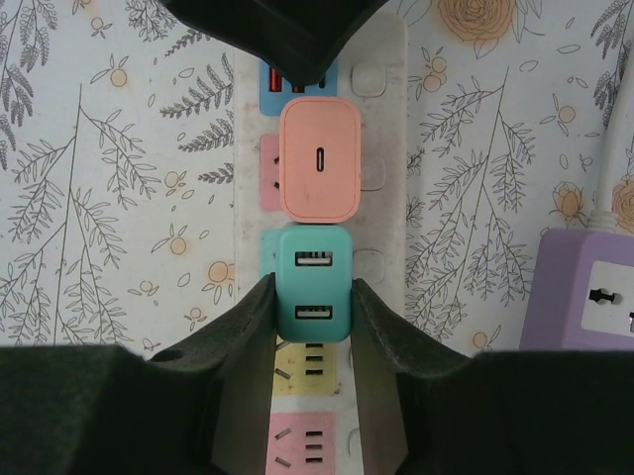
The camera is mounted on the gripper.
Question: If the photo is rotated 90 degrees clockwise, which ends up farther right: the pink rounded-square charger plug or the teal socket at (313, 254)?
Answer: the pink rounded-square charger plug

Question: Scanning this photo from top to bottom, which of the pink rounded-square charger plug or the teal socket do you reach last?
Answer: the teal socket

